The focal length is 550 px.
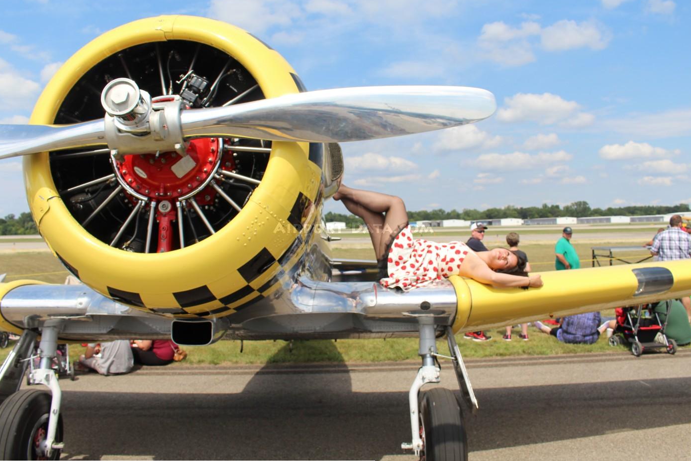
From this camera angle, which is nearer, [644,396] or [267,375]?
[644,396]

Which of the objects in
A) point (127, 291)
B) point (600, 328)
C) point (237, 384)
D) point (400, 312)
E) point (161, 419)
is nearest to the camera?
point (127, 291)

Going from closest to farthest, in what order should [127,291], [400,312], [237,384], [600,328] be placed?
[127,291] → [400,312] → [237,384] → [600,328]

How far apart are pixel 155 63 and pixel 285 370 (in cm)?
426

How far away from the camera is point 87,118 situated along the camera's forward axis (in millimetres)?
3077

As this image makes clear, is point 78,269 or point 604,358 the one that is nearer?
point 78,269

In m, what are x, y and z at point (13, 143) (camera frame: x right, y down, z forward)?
(-1.65, -0.43, 2.76)

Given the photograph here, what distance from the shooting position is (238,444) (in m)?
3.98

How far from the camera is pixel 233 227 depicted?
106 inches

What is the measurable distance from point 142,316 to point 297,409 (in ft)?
6.02

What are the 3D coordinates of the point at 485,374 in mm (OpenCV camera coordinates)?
(1512, 1552, 5907)

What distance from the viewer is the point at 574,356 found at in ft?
21.7

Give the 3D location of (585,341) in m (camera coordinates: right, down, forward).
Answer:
(3.16, 1.46, 7.20)

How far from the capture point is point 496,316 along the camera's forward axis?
372 centimetres

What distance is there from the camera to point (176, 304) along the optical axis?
2.79 meters

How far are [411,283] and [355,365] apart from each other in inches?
120

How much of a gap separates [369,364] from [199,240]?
3949 mm

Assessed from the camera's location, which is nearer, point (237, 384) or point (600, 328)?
point (237, 384)

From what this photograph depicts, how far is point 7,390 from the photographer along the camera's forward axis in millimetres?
3609

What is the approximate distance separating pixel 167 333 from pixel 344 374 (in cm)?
281

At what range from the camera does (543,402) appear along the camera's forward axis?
4.84 meters

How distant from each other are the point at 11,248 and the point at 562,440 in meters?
38.7

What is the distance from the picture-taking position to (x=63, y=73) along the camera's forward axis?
2.90 meters
